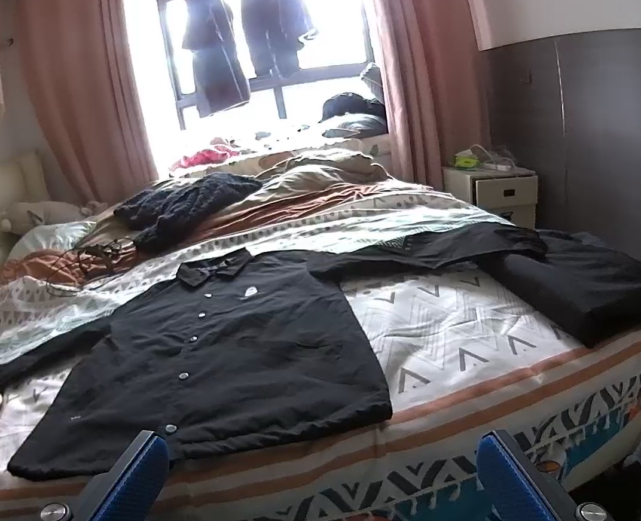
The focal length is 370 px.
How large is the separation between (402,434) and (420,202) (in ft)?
2.951

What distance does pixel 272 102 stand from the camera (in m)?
2.658

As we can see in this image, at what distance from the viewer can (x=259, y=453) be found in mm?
333

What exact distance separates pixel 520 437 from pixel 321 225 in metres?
0.813

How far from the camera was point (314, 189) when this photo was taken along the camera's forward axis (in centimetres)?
137.6

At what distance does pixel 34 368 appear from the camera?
569 mm

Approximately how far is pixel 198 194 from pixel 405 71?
1.211 meters

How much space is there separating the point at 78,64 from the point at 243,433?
2077 millimetres

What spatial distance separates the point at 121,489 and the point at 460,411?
1.195 feet

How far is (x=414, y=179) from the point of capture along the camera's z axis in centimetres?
188.7

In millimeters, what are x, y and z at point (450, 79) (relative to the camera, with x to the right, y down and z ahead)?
(699, -1032, 1772)

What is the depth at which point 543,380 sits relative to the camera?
0.367 m

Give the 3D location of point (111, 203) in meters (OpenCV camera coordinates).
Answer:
(-1.134, -0.357, 1.775)

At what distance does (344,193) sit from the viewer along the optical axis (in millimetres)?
1312

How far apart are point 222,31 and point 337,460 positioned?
2.419 meters

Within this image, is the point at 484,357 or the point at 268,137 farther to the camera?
the point at 268,137

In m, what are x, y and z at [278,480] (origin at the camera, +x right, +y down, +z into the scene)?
(-0.044, 0.223, 0.326)

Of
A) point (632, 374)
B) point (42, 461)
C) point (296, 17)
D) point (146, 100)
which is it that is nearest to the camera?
point (42, 461)

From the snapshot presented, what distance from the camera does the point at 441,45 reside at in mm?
1708

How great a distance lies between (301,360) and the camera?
46.9cm

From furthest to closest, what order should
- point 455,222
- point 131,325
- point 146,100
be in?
point 146,100, point 455,222, point 131,325

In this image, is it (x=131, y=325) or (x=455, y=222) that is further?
(x=455, y=222)

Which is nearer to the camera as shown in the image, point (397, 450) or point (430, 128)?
point (397, 450)
